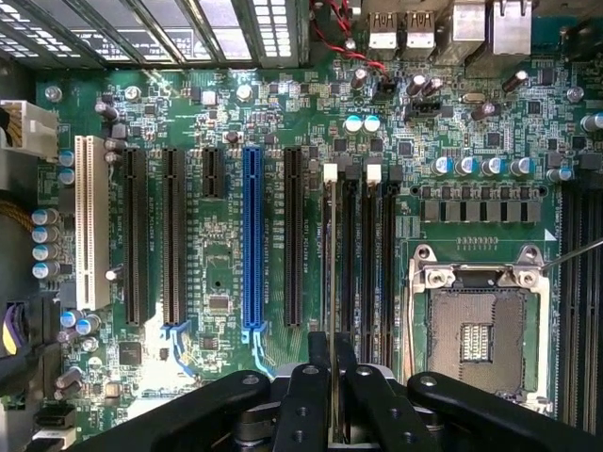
Prompt: Which is at a greater distance from the camera, point <487, 148> or point <130, 427>? Reply in plain English.
Response: That would be point <487, 148>.

Prompt: What's the distance from my viewpoint to point <427, 188> in cm? Reply in plain English.
Response: That's 19 cm.

Prompt: Is the gap between the camera and point <59, 436> smaller than 8.8 cm? Return a boolean.
Response: false

